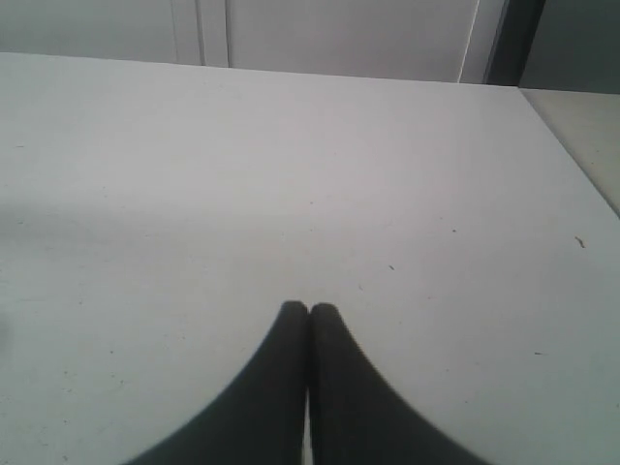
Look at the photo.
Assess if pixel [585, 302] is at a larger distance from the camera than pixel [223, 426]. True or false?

True

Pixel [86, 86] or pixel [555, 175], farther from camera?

Pixel [86, 86]

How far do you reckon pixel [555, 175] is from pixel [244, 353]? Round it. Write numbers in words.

Fourteen inches

